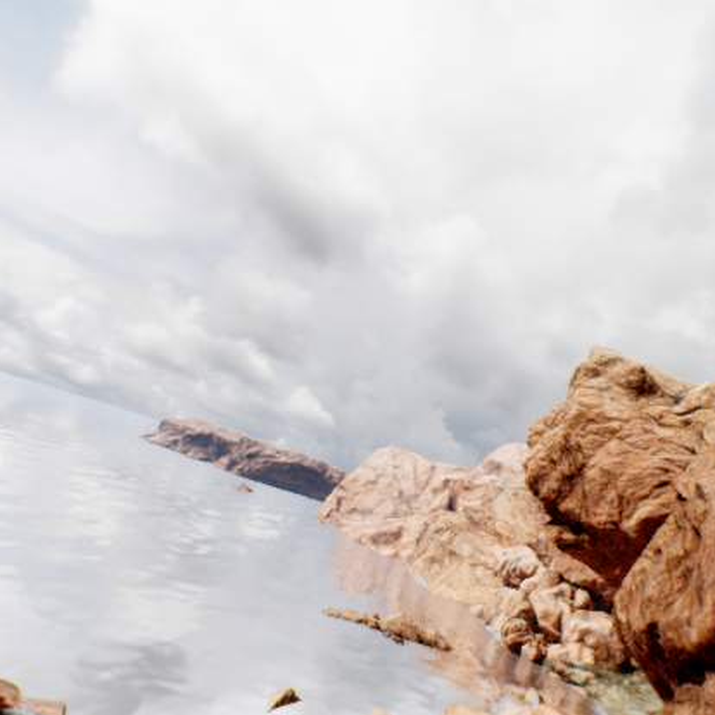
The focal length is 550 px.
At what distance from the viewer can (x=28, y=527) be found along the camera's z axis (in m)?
65.8

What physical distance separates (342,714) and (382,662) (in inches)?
611

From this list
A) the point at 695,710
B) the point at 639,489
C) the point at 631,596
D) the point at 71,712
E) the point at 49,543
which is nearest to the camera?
the point at 695,710

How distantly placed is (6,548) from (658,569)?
60827 mm

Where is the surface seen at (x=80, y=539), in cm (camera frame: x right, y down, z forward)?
(-3410, 2294, 6721)

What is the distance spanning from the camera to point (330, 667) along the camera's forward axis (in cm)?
5052

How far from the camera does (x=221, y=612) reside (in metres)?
56.7

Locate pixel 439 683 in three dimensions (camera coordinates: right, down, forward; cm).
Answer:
(874, 3475, 5501)

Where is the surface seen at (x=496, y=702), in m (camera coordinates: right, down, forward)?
(14.72, 36.62, 54.45)

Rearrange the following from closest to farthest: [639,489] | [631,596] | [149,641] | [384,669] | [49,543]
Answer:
[631,596] → [149,641] → [639,489] → [384,669] → [49,543]

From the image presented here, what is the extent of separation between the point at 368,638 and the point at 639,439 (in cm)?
3795

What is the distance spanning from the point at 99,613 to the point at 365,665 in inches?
1023

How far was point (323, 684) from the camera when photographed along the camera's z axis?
151 ft

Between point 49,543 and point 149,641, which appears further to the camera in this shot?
point 49,543

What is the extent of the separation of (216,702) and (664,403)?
55349mm

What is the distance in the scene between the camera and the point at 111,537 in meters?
72.2

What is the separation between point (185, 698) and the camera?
37142mm

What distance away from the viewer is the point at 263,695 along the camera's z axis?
1615 inches

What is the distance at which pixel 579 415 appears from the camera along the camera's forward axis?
55.8m

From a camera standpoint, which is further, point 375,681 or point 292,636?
point 292,636

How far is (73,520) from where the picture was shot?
75022mm

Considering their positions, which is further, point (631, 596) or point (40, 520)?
point (40, 520)

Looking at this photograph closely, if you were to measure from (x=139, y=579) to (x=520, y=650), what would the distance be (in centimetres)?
5333
